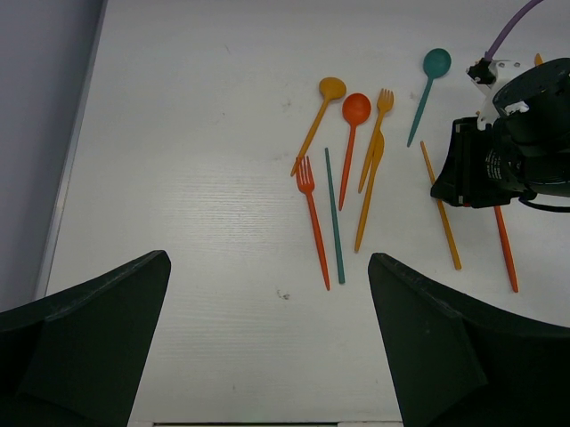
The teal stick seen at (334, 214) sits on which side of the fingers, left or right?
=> right
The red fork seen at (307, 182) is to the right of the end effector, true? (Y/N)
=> Y
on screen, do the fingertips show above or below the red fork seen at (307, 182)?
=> below
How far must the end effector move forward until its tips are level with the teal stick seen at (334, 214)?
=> ~21.2 cm
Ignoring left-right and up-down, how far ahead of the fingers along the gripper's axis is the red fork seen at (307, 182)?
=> ~25.1 cm
